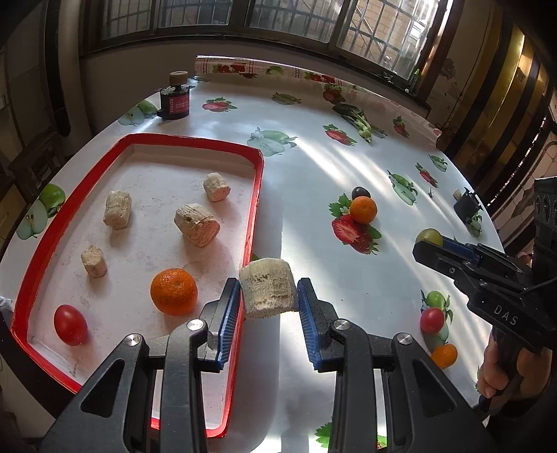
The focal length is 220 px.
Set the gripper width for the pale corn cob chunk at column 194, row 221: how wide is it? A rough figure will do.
3 centimetres

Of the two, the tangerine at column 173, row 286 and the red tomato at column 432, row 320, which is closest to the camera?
the tangerine

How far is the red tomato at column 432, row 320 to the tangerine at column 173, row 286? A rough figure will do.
26 centimetres

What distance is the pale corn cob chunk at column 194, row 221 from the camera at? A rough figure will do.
17 centimetres

